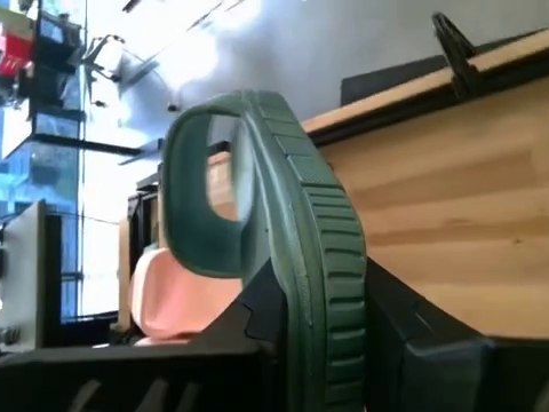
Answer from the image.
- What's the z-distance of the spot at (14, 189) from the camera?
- It's 329.7 centimeters away.
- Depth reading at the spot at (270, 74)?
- The camera is 194.9 centimeters from the spot at (270, 74).
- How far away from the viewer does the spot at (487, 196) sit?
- Roughly 35.4 centimeters from the viewpoint.
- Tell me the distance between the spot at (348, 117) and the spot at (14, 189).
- My estimate is 370.5 centimeters.
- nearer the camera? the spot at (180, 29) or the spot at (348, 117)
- Should be the spot at (348, 117).
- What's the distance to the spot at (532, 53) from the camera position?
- Its depth is about 33.1 centimeters.
